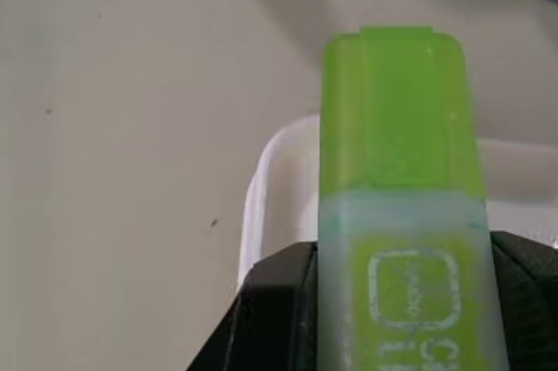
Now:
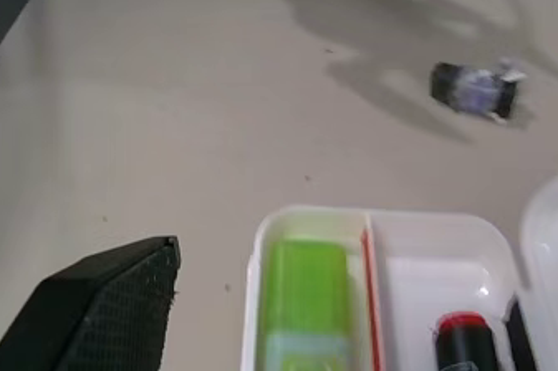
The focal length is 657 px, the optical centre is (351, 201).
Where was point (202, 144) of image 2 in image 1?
[189, 14]
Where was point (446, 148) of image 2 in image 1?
[507, 42]
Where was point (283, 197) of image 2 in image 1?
[296, 96]
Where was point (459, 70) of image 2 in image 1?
out of view
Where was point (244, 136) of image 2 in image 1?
[246, 7]
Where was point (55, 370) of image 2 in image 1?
on the gripper
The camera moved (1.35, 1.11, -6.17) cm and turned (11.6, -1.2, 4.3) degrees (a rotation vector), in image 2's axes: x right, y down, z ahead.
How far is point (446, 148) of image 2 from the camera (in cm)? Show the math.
Same point in image 1: (507, 42)
Lens distortion: small
Corrected for the turn = (507, 42) rotated by (-11.6, 1.2, -4.3) degrees = (510, 166)
Parallax in x = 510 - 446 = 64 px
Pixels from centre = 510 - 351 = 159 px
Depth = (focal length * move right - pixels from centre * move ahead) / parallax = (657 * 1.35 - 159 * (-6.17)) / 64 = (886.95 - (-981.03)) / 64 = 1867.98 / 64 = 29.2 cm
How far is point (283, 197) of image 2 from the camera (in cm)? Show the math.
Same point in image 1: (296, 96)
Lens distortion: small
Corrected for the turn = (296, 96) rotated by (-11.6, 1.2, -4.3) degrees = (308, 234)
Parallax in y = 234 - 197 = 37 px
Pixels from centre = 234 - 201 = 33 px
Depth = (focal length * move down - pixels from centre * move ahead) / parallax = (657 * 1.11 - 33 * (-6.17)) / 37 = (729.27 - (-203.61)) / 37 = 932.88 / 37 = 25.2 cm
